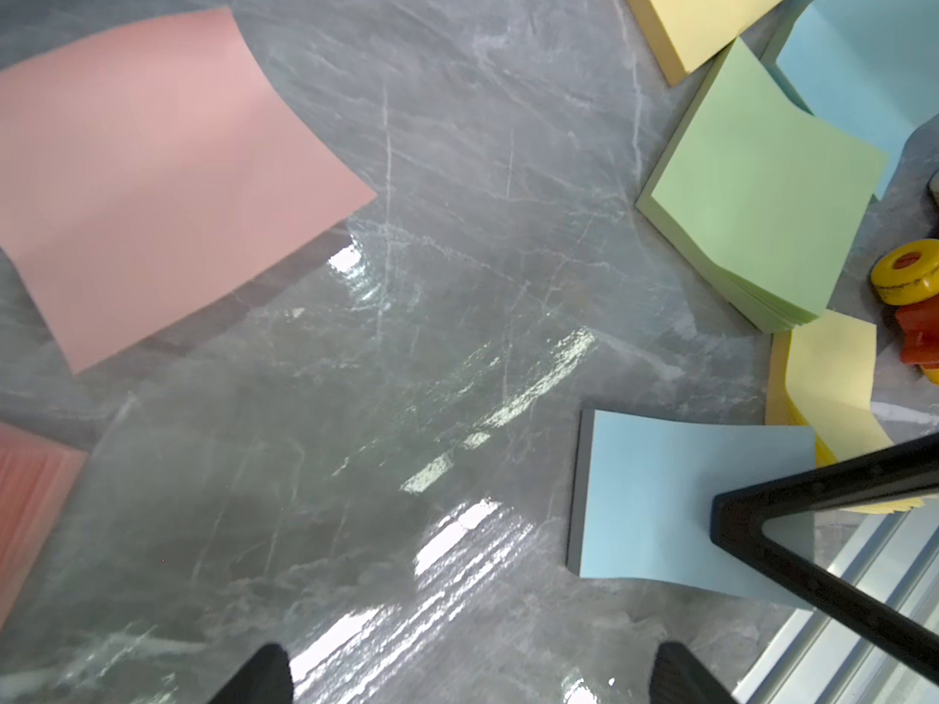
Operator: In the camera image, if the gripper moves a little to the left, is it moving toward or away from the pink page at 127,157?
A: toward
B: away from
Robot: A
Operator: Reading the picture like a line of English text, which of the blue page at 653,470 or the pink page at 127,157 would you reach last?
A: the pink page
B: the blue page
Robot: B
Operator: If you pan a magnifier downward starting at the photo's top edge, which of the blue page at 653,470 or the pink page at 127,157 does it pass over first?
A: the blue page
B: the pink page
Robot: B
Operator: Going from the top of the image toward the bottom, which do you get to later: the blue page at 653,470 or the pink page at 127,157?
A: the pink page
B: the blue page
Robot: B
